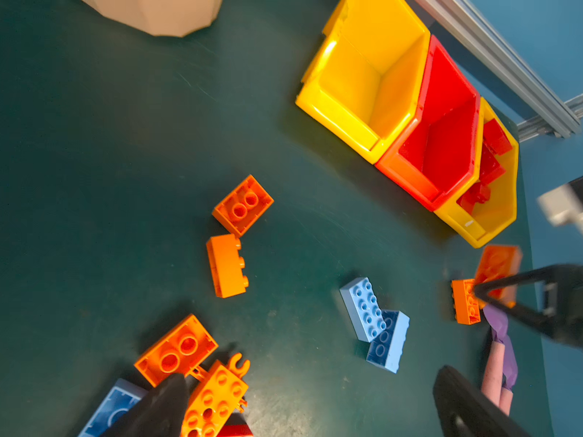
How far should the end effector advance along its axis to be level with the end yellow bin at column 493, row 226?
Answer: About 28.6 cm
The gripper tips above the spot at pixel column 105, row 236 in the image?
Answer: No
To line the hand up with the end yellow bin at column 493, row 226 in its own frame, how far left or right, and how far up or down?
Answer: 29.8 cm to the right, then 6.5 cm down
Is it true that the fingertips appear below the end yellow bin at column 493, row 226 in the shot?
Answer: Yes
